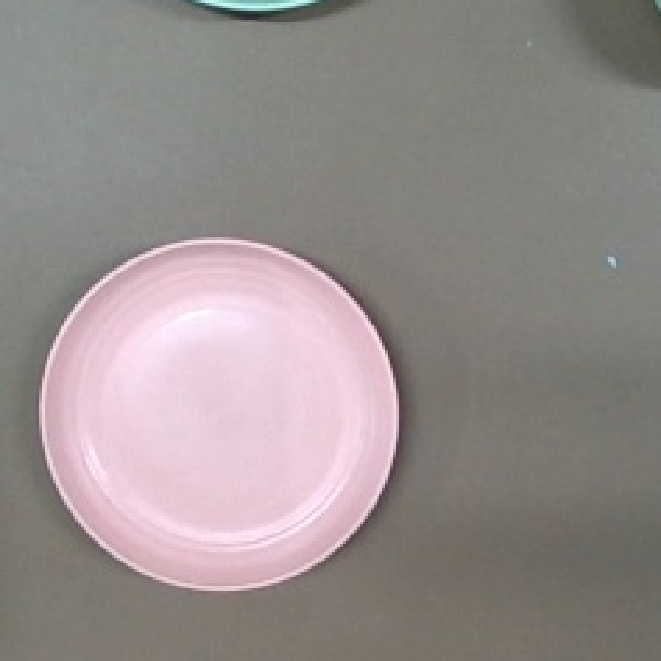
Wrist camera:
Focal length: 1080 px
breadth of the pink plate @ (221, 394) - 20.0cm.
